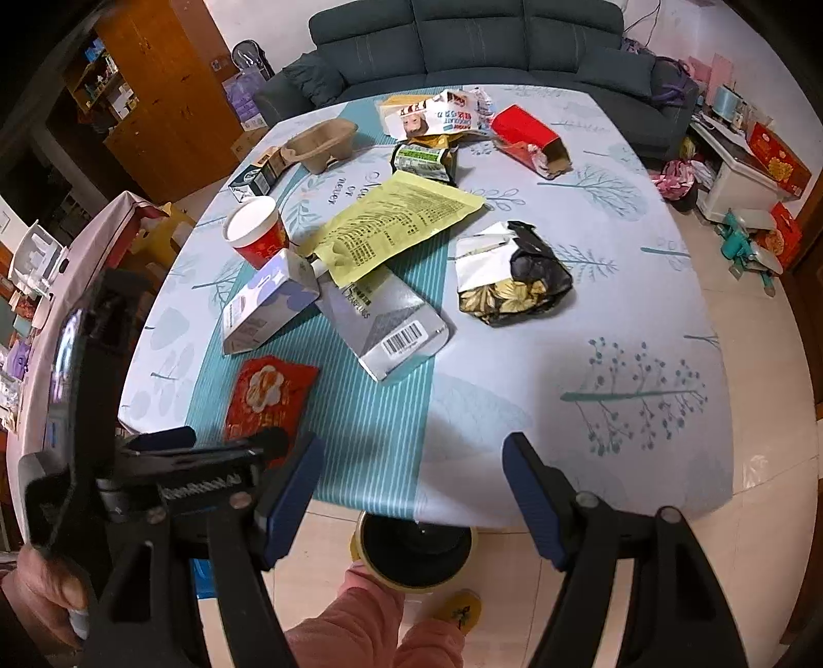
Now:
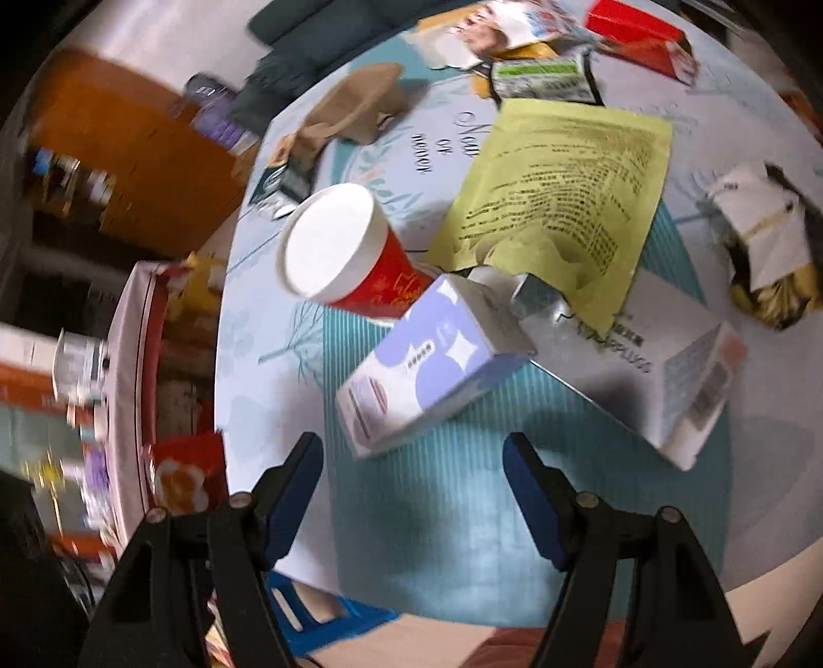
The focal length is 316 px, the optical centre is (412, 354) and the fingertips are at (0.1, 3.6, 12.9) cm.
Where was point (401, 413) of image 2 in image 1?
[248, 307]
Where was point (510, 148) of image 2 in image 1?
[371, 201]
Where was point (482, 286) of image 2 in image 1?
[307, 262]
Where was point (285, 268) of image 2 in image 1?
[227, 229]
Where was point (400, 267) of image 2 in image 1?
[274, 241]
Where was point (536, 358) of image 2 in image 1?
[320, 299]
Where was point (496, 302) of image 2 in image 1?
[307, 267]
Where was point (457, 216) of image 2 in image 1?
[324, 231]
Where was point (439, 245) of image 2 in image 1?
[308, 244]
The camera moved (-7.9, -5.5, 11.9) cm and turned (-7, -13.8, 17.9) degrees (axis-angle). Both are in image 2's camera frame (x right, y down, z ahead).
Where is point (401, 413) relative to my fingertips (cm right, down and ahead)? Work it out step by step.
Match in image 1: (248, 307)
Lens distortion: large, but it has little effect on this depth
Without the rotation = (248, 307) rotated by (7, 13.8, -17.9) degrees = (321, 311)
Parallax in y = 311 − 413 = -102 px
Pixels from centre = 311 − 354 = -43 px
Depth = (focal length × move down − pixels from centre × move ahead) ÷ parallax = (316 × (-5.5) − (-43) × 11.9) ÷ (-102) = (-1738 − (-511.7)) ÷ (-102) = -1226.3 ÷ (-102) = 12.0 cm
Right of the camera = (x − centre x) × depth ÷ focal length = (401 − 412) × 12.0 ÷ 316 = -0.4 cm
Down from the camera = (y − centre y) × depth ÷ focal length = (413 − 354) × 12.0 ÷ 316 = 2.2 cm
Offset = (right, down, depth) − fingertips = (-0.4, 2.2, 12.0) − (0.1, 3.6, 12.9) = (-0.5, -1.4, -0.9) cm
Between the fingers? maybe
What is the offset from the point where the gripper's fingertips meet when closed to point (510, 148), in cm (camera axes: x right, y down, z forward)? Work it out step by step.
Match in image 1: (371, 201)
Lens distortion: too large to triangulate
Estimated depth ≈ 14.3 cm
Right of the camera ≈ 5.5 cm
Down from the camera ≈ -11.5 cm
Offset = (right, down, depth) − fingertips = (5.5, -11.5, 14.3) − (0.1, 3.6, 12.9) = (5.4, -15.1, 1.4) cm
Between the fingers? no
